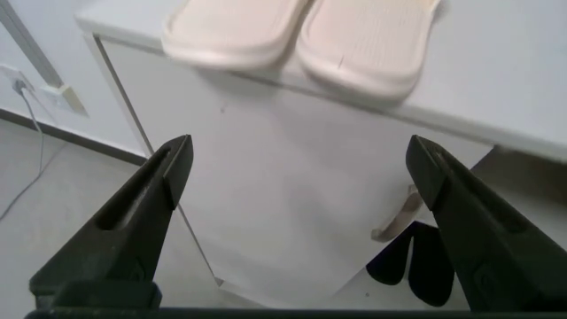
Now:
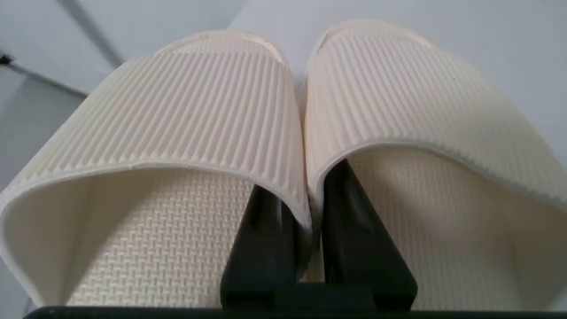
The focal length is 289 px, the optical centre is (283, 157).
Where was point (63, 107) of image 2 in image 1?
out of view
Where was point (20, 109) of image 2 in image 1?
out of view
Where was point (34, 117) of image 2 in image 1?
out of view
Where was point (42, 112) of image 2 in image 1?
out of view
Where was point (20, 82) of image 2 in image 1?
out of view
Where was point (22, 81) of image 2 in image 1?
out of view
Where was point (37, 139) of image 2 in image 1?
out of view
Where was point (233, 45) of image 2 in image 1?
out of view
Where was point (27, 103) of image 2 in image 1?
out of view
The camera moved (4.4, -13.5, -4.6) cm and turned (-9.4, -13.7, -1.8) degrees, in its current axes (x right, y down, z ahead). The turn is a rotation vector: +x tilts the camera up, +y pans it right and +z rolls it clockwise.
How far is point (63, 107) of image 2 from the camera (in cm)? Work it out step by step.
Same point in image 1: out of view, so can't triangulate
Depth ≈ 141.8 cm
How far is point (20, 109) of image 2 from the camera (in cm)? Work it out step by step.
Same point in image 1: out of view, so can't triangulate
Depth ≈ 145.8 cm
